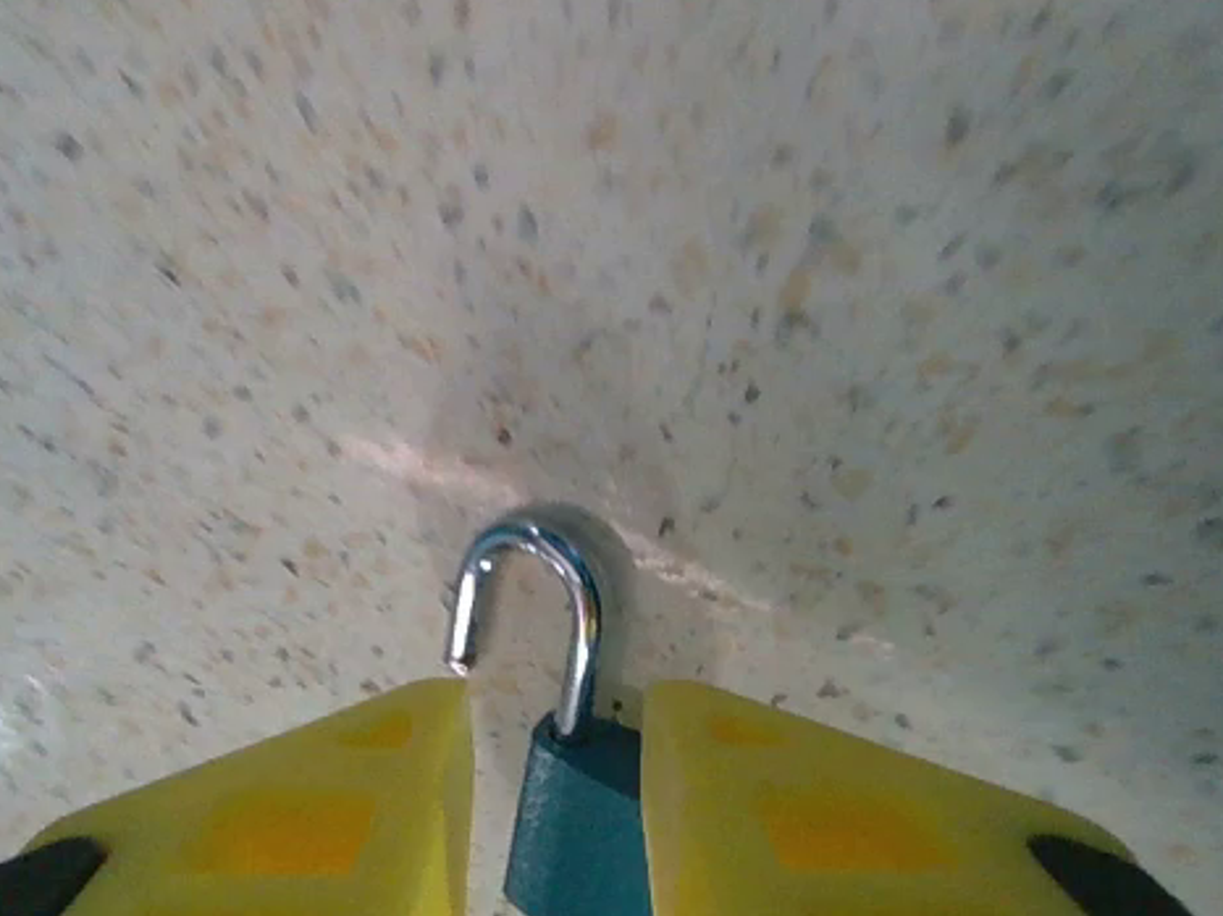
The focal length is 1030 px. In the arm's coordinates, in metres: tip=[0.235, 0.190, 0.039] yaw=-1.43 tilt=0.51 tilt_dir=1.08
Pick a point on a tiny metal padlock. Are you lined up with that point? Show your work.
Tiny metal padlock: pixel (576, 877)
Going straight down, the gripper lands at: (660, 606)
Offset right in the picture ≈ -0.006 m
Offset up in the picture ≈ -0.031 m
Picture right, in the arm's axes = (cos(yaw), sin(yaw)) = (cos(-1.43), sin(-1.43)) = (0.140, -0.990)
Picture up, in the arm's axes = (-sin(yaw), cos(yaw)) = (0.990, 0.140)
Move = offset right * picture right + offset up * picture up = -0.006 * (0.140, -0.990) + (-0.031) * (0.990, 0.140) = (-0.032, 0.002) m
Target = tip + move = (0.235, 0.190) + (-0.032, 0.002) = (0.203, 0.192) m
Distance to move = sqrt((-0.032)^2 + 0.002^2) = 0.032 m
Lined up (within 0.02 m)? 0.032 >= 0.02, so no
